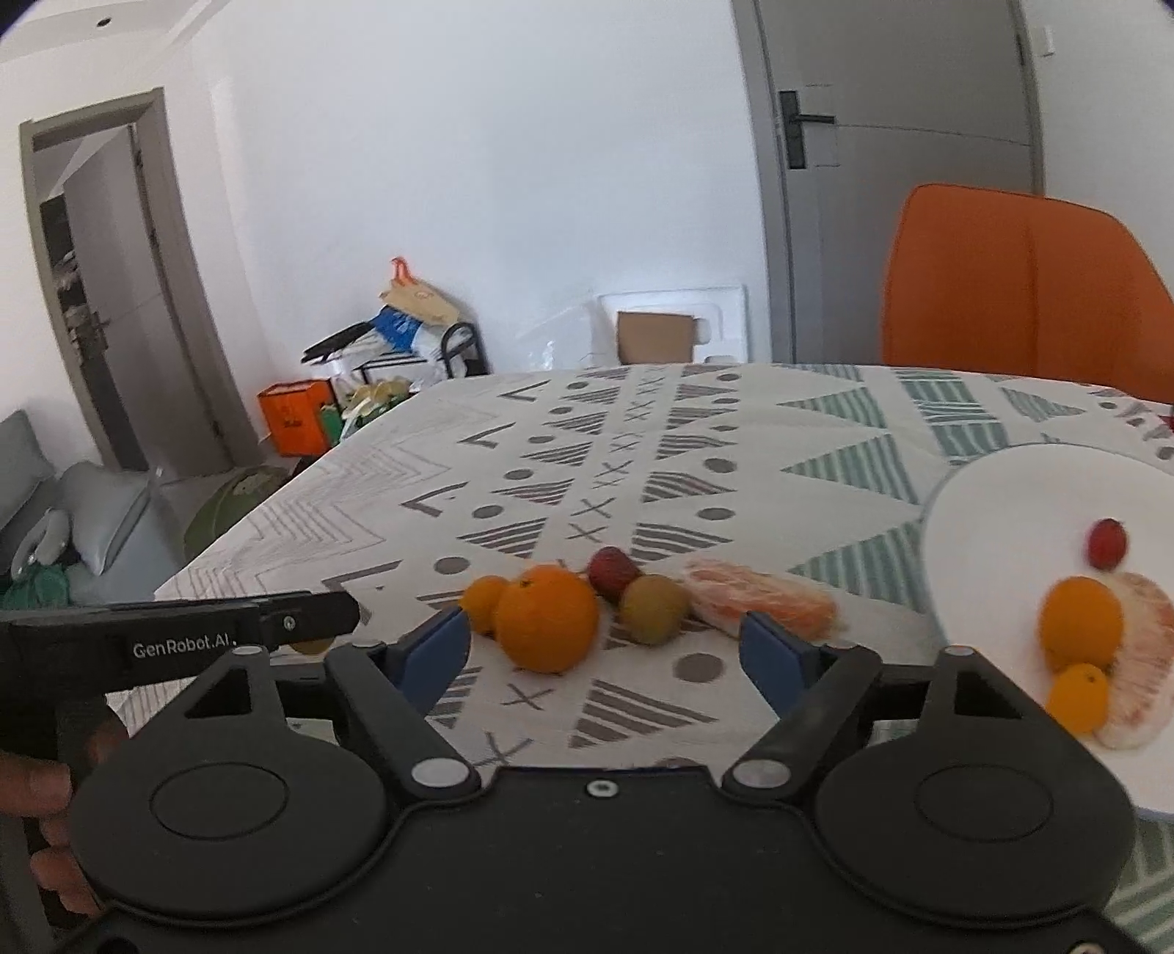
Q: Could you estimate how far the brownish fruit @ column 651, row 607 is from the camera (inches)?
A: Estimated at 8.0 inches.
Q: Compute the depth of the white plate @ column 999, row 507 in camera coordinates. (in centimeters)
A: Around 19.8 centimeters.
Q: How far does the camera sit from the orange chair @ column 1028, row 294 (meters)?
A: I'd say 0.506 meters.
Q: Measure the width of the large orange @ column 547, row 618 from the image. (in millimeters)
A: Looks like 41 millimeters.
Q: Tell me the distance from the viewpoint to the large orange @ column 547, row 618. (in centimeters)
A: That's 19.3 centimeters.
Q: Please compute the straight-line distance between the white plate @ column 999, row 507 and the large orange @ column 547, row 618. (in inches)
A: roughly 7.9 inches
